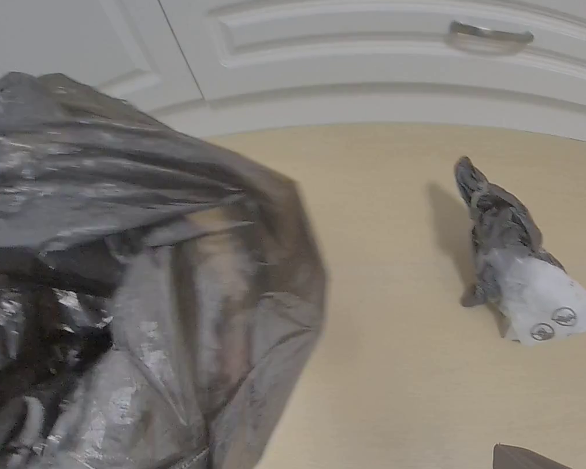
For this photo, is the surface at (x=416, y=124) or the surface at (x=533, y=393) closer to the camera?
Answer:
The surface at (x=533, y=393) is nearer.
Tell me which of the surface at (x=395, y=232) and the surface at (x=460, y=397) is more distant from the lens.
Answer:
I'd go with the surface at (x=395, y=232).
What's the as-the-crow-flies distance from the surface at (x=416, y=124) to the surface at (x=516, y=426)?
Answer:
Straight line: 0.453 m.
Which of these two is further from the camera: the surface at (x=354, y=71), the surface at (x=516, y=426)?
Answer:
The surface at (x=354, y=71) is further.
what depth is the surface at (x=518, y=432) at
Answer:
I'd estimate 0.202 m.
